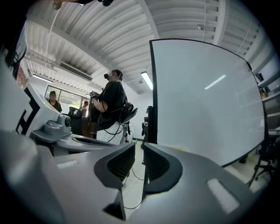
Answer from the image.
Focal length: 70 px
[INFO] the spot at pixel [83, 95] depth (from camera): 3.706 meters.
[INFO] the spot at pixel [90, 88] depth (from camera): 3.264 meters.
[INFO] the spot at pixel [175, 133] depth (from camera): 0.247 meters.
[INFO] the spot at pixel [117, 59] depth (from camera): 1.705 meters.
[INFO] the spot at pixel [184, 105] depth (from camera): 0.257 meters.
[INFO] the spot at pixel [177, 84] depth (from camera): 0.280 meters.
